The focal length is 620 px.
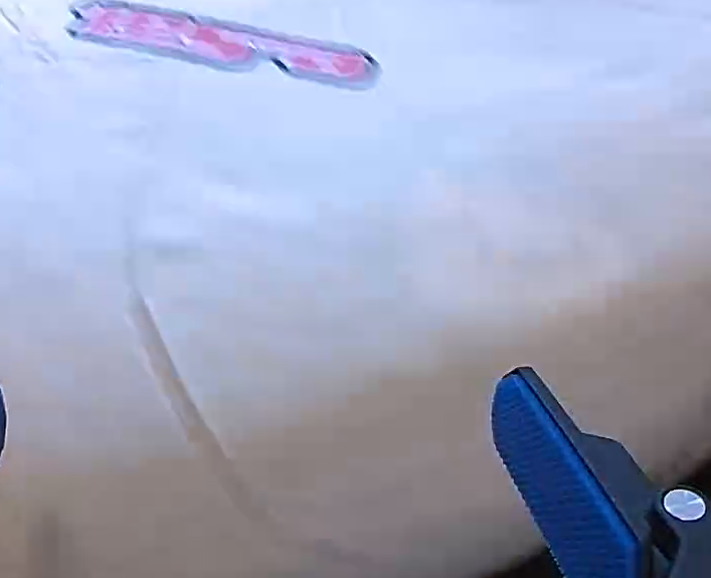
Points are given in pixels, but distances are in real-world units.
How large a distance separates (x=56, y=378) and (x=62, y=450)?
0.067 ft

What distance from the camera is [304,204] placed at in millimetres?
195

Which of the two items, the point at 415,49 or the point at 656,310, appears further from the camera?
the point at 415,49

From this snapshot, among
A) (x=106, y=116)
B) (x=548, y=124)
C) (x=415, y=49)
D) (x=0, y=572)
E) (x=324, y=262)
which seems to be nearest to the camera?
(x=0, y=572)

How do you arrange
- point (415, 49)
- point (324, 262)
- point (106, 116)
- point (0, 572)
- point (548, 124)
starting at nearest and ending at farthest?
point (0, 572), point (324, 262), point (106, 116), point (548, 124), point (415, 49)

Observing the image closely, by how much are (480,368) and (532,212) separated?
0.060 metres

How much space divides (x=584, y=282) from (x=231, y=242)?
0.113m

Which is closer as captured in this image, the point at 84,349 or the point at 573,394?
the point at 84,349

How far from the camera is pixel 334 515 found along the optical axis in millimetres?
166

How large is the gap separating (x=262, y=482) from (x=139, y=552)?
0.128ft

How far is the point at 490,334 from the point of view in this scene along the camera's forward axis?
17.9cm

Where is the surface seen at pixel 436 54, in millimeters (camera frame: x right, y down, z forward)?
(38, -101, 257)

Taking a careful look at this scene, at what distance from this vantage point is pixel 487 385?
0.580 feet

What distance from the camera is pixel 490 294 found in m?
0.185

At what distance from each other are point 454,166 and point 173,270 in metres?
0.103

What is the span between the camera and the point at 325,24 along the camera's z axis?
26.3 cm

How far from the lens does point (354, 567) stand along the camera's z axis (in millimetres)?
174

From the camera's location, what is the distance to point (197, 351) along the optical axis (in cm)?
16.3

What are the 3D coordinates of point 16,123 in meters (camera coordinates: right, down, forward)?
(-0.127, -0.061, 0.203)

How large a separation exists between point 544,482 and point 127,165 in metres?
0.165

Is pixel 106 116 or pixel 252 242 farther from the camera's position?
pixel 106 116

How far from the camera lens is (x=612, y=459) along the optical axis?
87 millimetres

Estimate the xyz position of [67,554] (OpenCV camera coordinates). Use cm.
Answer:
(-7.3, 7.4, 14.2)
